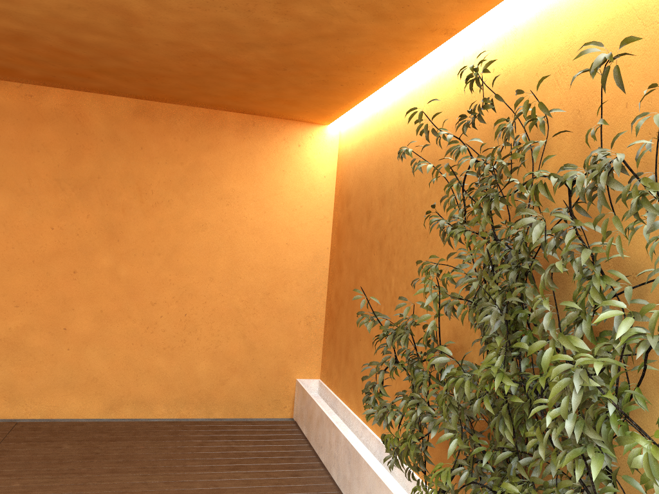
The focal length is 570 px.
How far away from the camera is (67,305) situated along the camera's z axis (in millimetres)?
5217

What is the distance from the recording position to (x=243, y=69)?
4142 mm

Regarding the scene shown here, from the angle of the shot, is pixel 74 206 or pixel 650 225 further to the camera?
pixel 74 206

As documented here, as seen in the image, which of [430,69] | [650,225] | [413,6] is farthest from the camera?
[430,69]

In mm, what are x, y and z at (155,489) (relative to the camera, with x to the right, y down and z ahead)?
(-1193, 1661, 3912)

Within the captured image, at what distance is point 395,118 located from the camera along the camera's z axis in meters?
4.35

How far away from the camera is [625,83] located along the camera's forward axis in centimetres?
210

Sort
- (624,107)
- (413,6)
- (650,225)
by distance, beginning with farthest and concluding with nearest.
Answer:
(413,6) > (624,107) > (650,225)

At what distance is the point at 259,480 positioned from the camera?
4184 millimetres

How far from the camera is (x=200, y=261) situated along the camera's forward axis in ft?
18.1

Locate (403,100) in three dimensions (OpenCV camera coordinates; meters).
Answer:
(0.55, -1.08, 4.21)

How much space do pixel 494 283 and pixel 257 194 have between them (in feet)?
12.5

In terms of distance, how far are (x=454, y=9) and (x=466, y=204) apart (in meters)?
1.01

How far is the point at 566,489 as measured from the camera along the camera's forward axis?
1.90 meters

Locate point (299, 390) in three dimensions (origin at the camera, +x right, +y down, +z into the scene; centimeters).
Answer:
(-29, 141, 562)

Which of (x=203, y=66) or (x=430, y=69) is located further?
(x=203, y=66)

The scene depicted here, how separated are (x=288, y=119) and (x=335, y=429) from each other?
3013mm

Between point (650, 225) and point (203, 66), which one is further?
point (203, 66)

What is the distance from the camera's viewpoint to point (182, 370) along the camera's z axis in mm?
5495

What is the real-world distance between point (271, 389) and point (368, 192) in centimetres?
229

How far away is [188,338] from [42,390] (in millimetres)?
1355

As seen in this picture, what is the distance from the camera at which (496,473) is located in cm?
232

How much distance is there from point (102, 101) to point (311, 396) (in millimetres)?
3313
